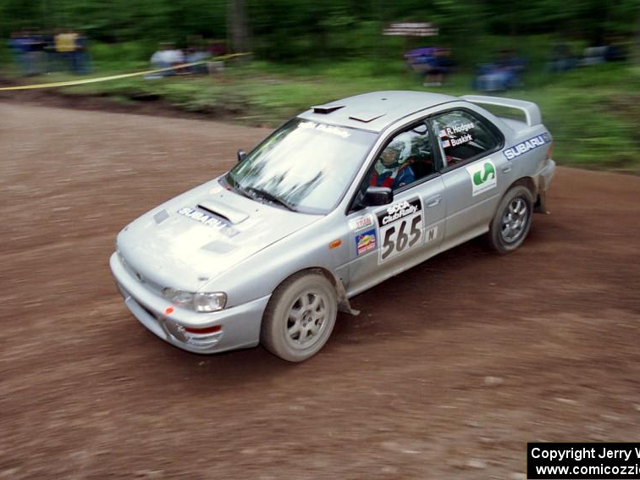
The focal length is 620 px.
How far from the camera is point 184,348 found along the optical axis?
4392 mm

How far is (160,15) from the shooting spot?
21076mm

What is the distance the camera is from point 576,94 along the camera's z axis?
38.0ft

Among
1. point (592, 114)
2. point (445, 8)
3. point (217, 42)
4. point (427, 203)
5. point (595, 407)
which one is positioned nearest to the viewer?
point (595, 407)

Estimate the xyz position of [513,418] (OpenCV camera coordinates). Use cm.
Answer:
(123, 114, 397)

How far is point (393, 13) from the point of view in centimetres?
1757

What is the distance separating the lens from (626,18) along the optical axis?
48.1 feet

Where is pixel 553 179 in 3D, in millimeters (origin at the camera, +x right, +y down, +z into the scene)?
(3290, -848, 8771)

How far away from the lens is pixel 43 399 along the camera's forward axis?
4436mm

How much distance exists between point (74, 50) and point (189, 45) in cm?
361

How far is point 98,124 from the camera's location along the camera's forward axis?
13260 millimetres

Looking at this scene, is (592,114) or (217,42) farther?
(217,42)

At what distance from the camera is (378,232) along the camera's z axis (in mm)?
4943

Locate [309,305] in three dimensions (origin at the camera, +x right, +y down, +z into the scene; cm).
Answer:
(-8, 49, 466)

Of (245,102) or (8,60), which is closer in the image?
(245,102)

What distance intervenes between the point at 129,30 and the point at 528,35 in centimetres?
1366

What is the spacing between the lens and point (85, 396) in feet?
14.6

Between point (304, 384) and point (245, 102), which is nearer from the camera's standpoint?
point (304, 384)

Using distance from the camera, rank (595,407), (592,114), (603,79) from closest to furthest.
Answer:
1. (595,407)
2. (592,114)
3. (603,79)

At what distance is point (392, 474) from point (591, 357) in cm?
190

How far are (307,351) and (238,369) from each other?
55 cm

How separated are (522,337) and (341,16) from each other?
52.0ft

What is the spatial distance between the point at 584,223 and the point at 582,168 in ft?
9.23
